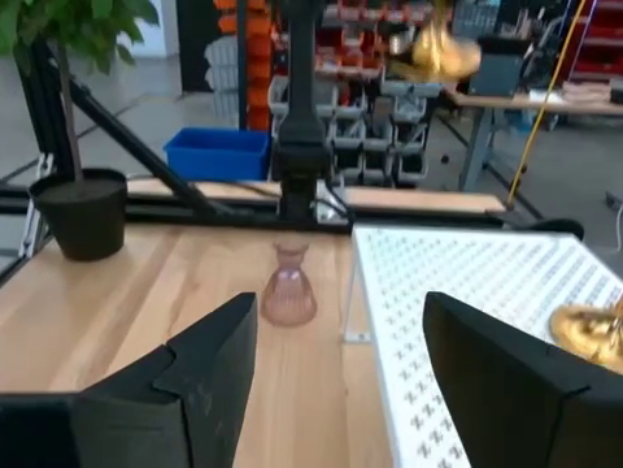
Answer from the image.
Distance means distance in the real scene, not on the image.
1. Checking: how far is the point at (530, 85) from the point at (223, 65)?
I'd say 174 cm.
2. From this vantage point, how far off is the point at (223, 65)?
It's 255 cm away.
3. Report the depth value at the point at (53, 20).
Its depth is about 39 cm.
4. Can you tell me whether the point at (162, 310) or the point at (530, 85) is closer to the camera?
The point at (162, 310) is the nearer one.
